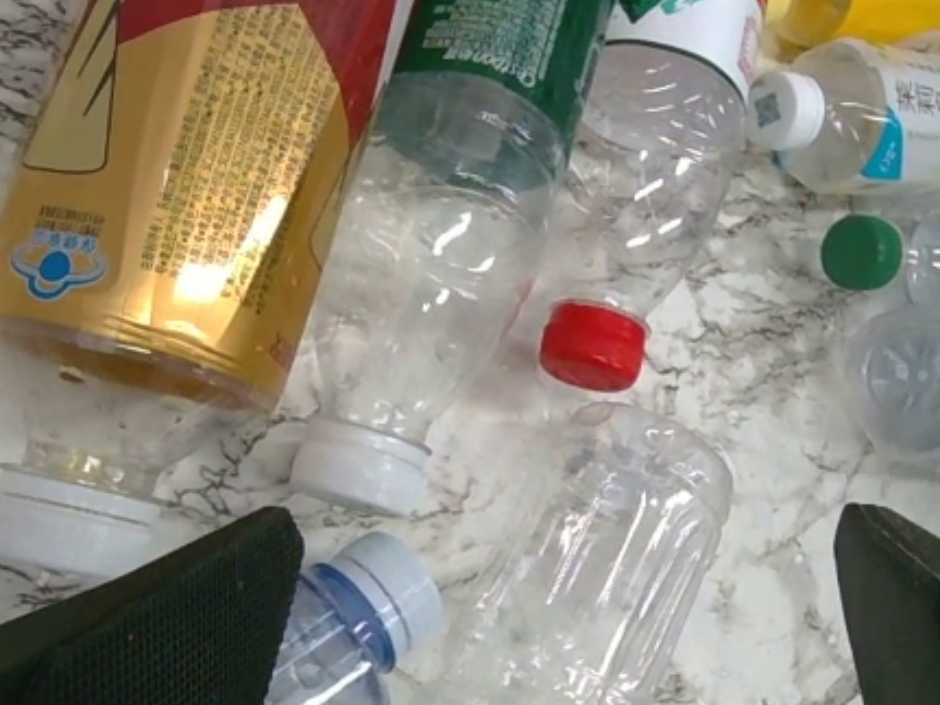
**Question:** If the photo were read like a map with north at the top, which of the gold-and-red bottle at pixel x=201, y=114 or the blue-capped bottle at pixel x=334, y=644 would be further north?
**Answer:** the gold-and-red bottle

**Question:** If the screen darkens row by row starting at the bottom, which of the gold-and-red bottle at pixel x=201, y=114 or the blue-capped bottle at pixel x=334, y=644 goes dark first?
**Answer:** the blue-capped bottle

